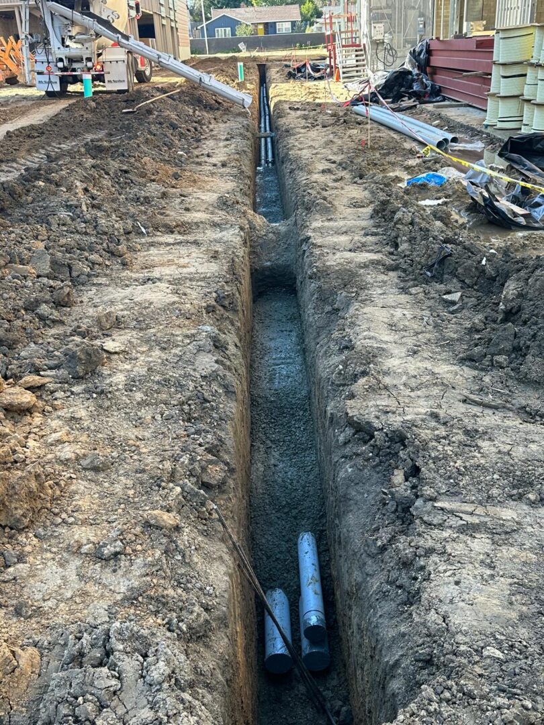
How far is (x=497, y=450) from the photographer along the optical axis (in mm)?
4102

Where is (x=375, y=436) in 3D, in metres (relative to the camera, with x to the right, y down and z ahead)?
(0.69, 0.49, 4.41)

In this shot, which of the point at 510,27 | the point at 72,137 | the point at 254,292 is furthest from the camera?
the point at 72,137

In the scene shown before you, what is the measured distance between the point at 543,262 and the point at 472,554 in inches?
126

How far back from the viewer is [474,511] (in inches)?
144

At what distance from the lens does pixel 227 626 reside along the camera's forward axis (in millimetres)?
3516

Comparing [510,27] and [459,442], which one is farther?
[510,27]

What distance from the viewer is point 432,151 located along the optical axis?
1226cm

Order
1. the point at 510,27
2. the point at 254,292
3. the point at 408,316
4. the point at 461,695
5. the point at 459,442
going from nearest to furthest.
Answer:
the point at 461,695 → the point at 459,442 → the point at 408,316 → the point at 254,292 → the point at 510,27

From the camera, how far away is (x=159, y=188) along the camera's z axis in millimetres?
10219

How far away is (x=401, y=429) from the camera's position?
437 centimetres

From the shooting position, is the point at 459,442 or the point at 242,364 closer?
the point at 459,442

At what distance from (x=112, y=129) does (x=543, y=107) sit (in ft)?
28.9

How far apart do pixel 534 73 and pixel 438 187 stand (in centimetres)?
312

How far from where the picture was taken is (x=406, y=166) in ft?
36.6

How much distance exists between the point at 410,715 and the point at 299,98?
20.9 meters

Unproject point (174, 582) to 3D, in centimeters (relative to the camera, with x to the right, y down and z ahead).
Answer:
(-51, 115, 346)

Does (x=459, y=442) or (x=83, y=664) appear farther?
(x=459, y=442)

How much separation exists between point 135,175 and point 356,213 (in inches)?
147

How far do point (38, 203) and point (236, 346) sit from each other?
4066mm

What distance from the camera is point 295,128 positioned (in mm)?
15172

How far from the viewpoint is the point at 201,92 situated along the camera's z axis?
20266mm

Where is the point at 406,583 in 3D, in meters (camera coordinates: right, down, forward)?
(0.69, 1.14, 3.41)
